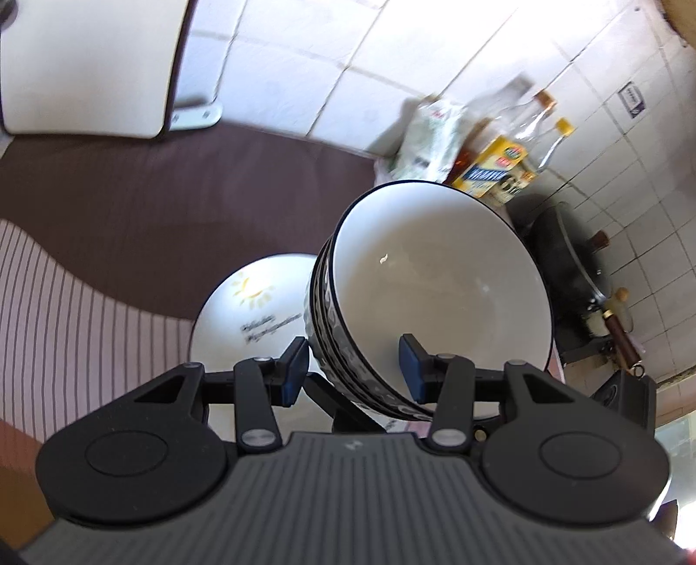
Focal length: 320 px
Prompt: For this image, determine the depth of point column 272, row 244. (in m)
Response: 0.343 m

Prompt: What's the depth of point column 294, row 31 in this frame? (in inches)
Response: 12.0 in

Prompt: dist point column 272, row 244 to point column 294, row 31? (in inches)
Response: 10.1 in

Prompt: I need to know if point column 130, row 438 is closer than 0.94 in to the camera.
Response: no

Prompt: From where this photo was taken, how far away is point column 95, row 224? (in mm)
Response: 252 mm

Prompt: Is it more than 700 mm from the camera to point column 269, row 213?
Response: no

